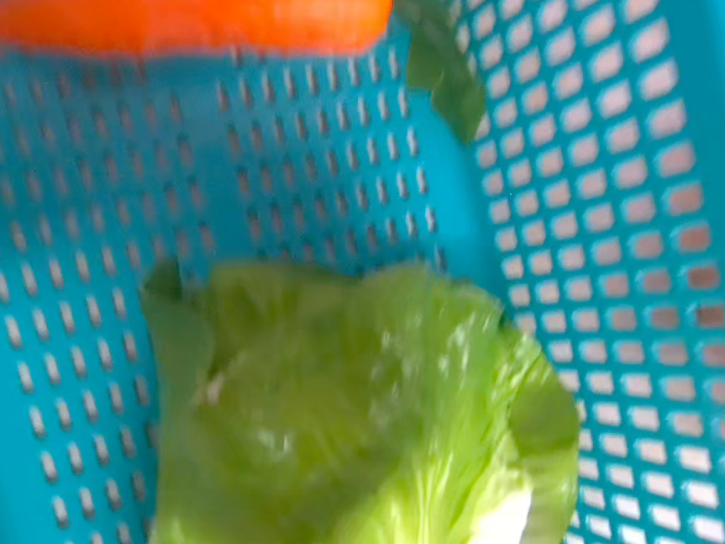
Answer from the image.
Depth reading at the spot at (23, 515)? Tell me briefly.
0.181 m.
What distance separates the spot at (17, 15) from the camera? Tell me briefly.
Somewhere near 0.179 m.
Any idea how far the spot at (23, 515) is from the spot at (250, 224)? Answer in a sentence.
They're about 0.125 m apart.
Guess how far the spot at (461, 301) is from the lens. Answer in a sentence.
The spot at (461, 301) sits about 0.158 m away.
